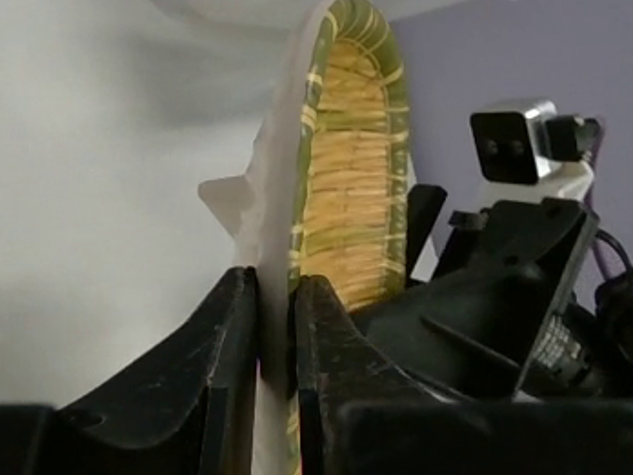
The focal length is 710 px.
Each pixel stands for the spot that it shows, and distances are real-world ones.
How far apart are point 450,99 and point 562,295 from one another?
511 mm

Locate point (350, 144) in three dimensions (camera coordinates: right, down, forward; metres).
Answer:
(0.012, -0.034, 0.257)

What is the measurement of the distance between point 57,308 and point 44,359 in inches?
0.94

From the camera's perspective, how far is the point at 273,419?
0.140 meters

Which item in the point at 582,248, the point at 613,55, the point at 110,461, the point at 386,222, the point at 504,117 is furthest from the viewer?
the point at 613,55

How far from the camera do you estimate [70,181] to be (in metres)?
0.340

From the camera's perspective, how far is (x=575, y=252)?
12.26 inches

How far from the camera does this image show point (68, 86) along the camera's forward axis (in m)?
0.352

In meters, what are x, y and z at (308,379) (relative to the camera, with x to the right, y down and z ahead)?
(-0.001, 0.018, 0.090)

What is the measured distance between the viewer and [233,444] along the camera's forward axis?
8.9cm

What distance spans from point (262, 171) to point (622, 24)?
0.663 meters

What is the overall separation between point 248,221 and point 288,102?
28 mm

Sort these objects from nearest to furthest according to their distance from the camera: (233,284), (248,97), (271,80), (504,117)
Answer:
(233,284)
(504,117)
(248,97)
(271,80)

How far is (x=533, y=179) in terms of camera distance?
0.363m

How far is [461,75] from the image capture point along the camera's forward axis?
778mm

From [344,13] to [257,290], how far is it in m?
0.082

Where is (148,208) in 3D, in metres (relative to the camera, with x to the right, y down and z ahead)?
(-0.092, -0.016, 0.387)

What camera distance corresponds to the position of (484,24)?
760 millimetres

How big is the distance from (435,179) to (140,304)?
503 mm

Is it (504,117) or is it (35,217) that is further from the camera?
(504,117)

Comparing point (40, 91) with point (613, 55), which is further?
point (613, 55)

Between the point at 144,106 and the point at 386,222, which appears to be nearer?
the point at 386,222

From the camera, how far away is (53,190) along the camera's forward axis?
32.9cm
